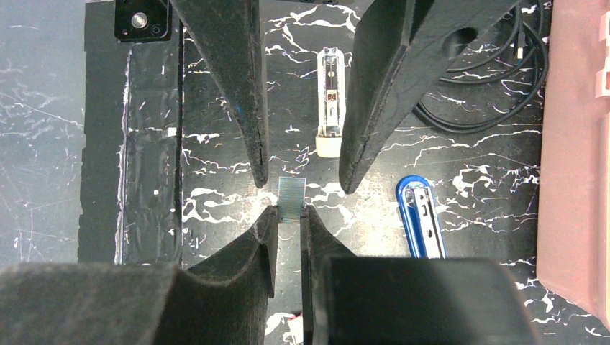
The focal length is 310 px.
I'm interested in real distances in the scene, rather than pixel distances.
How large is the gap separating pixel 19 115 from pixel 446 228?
0.54m

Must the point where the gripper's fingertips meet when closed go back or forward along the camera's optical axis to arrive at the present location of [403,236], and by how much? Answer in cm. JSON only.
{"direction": "forward", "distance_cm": 19.1}

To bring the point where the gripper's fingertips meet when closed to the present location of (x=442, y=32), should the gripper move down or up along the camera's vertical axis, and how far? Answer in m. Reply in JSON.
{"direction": "up", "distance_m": 0.053}

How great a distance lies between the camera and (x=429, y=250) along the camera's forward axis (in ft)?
1.02

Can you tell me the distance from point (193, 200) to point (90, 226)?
0.13 m

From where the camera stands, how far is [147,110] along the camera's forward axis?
0.38 m

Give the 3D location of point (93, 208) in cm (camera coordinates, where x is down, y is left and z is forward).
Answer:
(4.0, 25.5, 37.1)

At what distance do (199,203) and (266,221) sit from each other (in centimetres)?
26.6

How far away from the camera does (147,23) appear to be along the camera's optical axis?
1.255ft

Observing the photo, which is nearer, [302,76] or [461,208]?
[461,208]

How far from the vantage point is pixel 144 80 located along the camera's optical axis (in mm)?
381

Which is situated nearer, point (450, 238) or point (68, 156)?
point (450, 238)

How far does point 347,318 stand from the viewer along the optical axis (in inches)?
1.21

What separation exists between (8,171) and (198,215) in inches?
9.96

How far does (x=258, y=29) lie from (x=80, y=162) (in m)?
0.40

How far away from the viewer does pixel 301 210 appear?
5.37 inches

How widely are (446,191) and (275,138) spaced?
0.20 meters

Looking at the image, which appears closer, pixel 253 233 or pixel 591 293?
pixel 253 233

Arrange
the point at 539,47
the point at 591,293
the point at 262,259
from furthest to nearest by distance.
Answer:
1. the point at 539,47
2. the point at 591,293
3. the point at 262,259

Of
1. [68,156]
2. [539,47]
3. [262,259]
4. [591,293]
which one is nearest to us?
[262,259]

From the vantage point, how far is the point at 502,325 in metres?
0.03

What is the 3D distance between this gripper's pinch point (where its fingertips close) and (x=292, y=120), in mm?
227

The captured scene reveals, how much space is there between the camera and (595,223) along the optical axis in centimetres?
23.9

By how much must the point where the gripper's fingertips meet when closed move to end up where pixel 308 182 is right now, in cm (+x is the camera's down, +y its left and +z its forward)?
(-0.9, -1.1, 20.4)

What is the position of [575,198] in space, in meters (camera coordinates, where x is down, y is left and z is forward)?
(0.019, -0.232, 0.266)

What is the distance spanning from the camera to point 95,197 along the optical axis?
1.220 feet

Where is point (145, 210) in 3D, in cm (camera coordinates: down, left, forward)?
(4.2, 19.0, 36.8)
